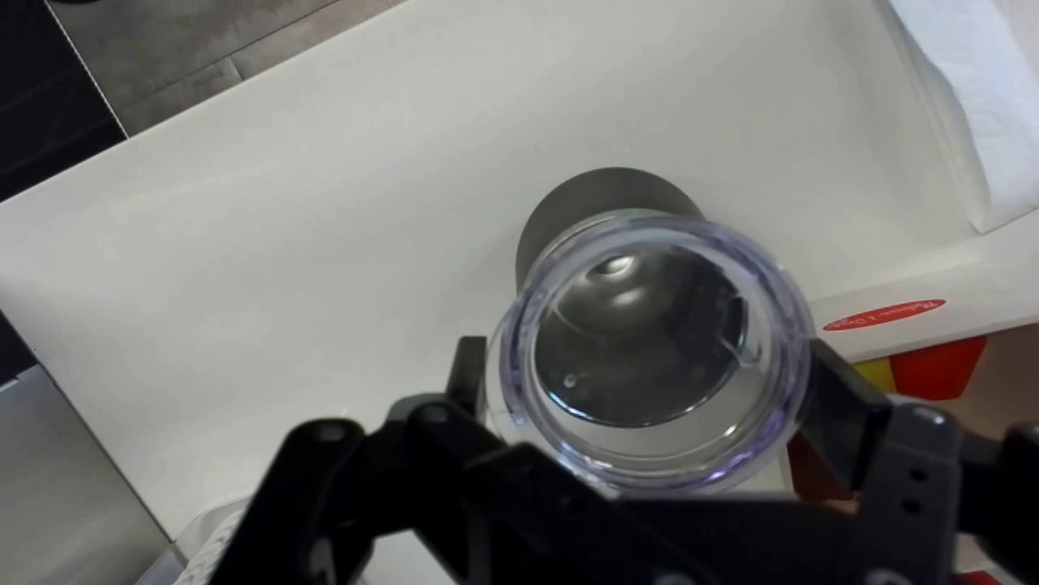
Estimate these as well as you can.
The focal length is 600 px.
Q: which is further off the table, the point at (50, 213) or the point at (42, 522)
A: The point at (42, 522)
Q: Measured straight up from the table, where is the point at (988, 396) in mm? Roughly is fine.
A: Roughly 38 millimetres
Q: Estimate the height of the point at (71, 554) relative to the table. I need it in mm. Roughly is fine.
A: Roughly 35 millimetres
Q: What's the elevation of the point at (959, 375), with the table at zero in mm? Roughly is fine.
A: Roughly 41 millimetres
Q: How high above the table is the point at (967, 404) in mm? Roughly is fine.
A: Roughly 38 millimetres
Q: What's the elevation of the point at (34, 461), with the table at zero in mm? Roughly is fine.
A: Roughly 26 millimetres
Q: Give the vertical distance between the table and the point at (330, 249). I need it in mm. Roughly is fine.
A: Roughly 0 millimetres
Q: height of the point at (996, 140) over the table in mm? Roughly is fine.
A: Roughly 16 millimetres
